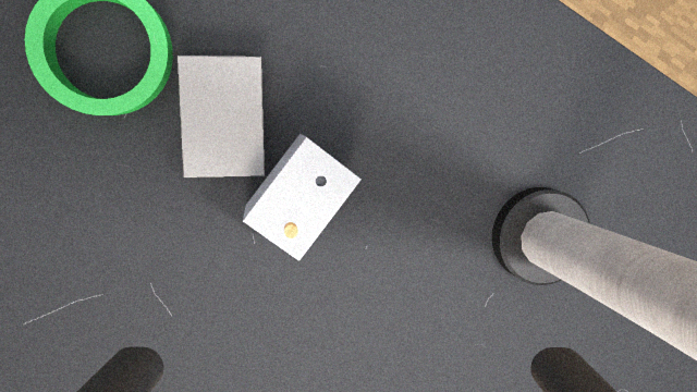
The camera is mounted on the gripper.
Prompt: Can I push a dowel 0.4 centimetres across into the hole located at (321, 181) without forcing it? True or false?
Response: True.

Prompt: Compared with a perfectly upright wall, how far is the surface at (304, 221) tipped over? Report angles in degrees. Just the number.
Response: 90

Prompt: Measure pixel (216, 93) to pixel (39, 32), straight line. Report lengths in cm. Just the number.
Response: 13.2

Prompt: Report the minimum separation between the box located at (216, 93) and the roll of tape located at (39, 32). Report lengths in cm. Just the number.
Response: 0.7

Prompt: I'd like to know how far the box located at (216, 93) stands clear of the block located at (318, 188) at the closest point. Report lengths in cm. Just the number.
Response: 0.4

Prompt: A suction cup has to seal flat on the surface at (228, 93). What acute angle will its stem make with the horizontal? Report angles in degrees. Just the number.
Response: 90

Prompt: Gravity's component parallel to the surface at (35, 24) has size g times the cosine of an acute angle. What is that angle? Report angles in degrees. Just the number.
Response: 90

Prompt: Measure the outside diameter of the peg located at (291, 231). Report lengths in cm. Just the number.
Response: 1.0

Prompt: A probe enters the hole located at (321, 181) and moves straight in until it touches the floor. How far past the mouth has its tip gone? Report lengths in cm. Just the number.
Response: 1.5

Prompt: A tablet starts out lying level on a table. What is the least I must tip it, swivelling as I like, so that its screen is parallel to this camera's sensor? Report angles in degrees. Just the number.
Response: 13

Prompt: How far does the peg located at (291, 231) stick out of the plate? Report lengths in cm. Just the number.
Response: 1.0

